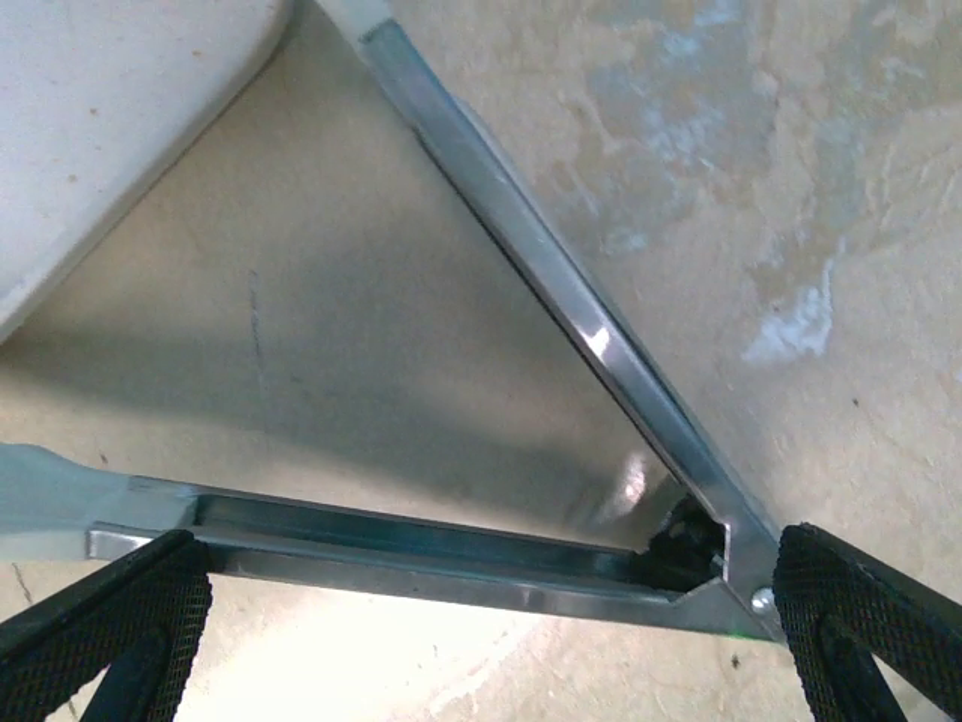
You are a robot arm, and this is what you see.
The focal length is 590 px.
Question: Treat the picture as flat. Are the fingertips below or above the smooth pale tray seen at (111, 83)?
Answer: below

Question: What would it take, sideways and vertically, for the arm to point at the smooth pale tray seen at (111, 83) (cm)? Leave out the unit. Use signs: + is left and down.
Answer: +7.8, -6.8

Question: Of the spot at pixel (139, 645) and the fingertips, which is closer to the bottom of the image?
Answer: the spot at pixel (139, 645)

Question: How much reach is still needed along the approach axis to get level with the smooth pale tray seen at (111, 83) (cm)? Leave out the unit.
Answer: 6.1

